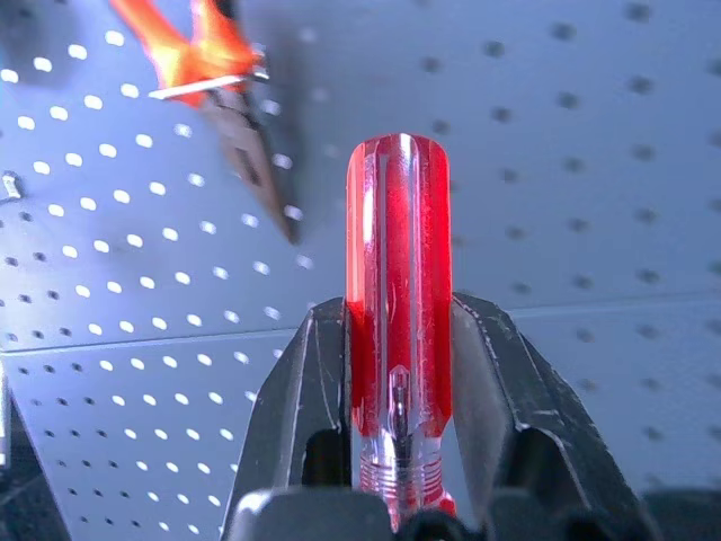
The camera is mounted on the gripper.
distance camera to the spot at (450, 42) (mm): 185
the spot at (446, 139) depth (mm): 197
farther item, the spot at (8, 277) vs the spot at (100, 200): spot at (8, 277)
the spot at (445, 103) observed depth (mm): 192
